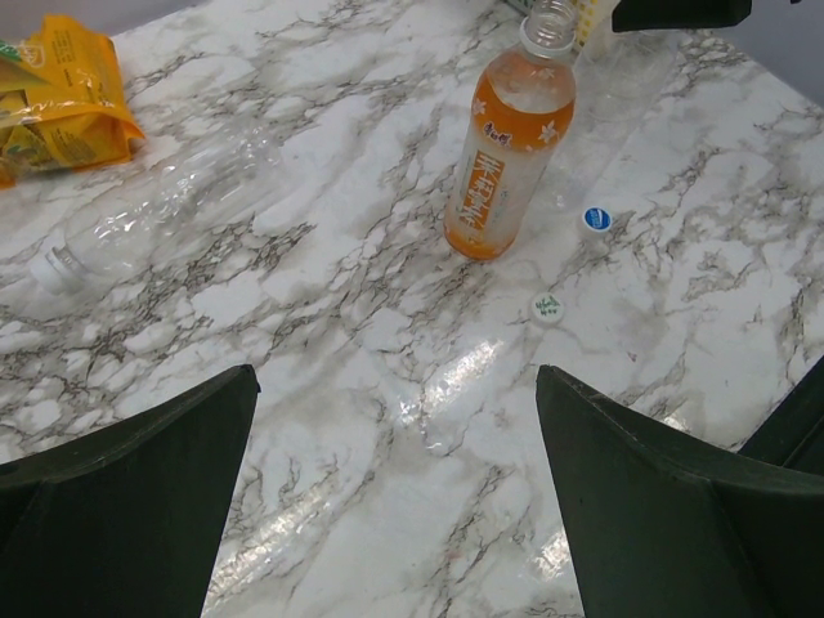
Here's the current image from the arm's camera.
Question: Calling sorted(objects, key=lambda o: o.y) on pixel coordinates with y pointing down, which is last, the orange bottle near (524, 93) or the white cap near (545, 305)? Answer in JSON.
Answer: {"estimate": "the white cap"}

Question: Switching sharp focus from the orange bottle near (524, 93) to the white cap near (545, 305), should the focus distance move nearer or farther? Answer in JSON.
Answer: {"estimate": "farther"}

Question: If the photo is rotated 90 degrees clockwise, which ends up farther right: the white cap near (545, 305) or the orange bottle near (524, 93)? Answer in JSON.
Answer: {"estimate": "the orange bottle"}

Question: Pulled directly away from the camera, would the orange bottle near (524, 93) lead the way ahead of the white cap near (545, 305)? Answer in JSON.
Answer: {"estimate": "no"}

